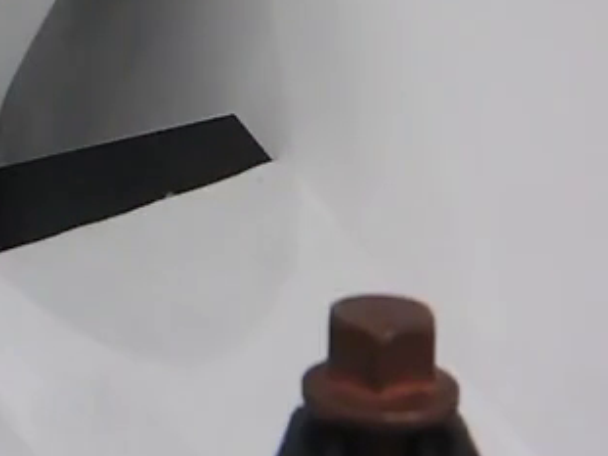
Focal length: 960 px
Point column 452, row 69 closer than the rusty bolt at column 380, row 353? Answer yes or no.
No.
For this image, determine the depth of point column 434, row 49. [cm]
58.4cm.
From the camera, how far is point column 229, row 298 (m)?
0.577m.
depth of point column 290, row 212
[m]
0.676m.
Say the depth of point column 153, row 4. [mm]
708mm.
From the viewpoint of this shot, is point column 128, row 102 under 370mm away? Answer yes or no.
No.
